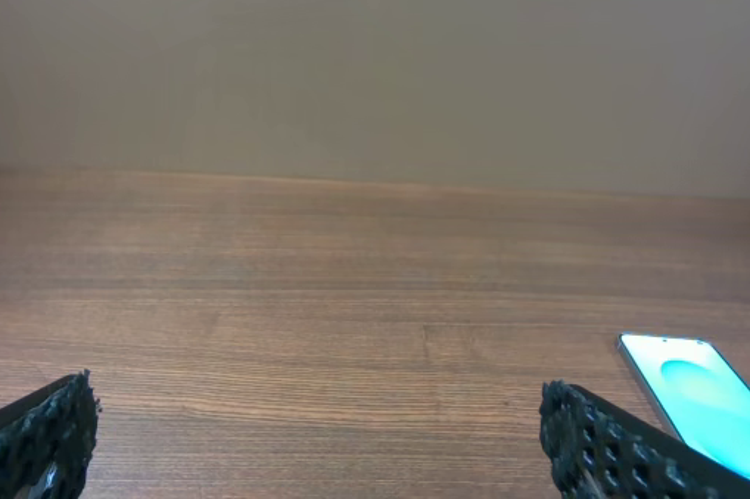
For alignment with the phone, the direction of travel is right.
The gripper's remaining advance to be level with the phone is 164 millimetres.
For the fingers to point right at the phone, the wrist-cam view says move down.
